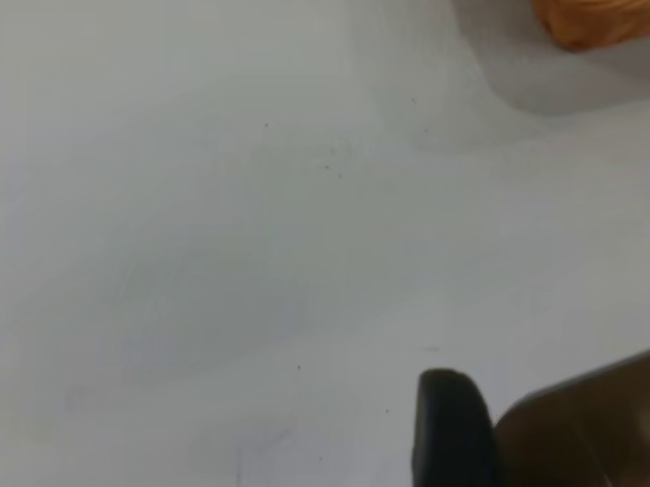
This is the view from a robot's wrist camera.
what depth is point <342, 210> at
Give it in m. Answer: Roughly 0.432 m from the viewpoint.
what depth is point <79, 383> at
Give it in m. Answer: Roughly 0.389 m from the viewpoint.
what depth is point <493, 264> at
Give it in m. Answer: Roughly 0.421 m from the viewpoint.
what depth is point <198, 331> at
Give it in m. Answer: Roughly 0.401 m from the viewpoint.
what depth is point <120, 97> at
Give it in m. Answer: Roughly 0.459 m from the viewpoint.
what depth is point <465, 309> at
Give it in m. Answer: Roughly 0.409 m from the viewpoint.
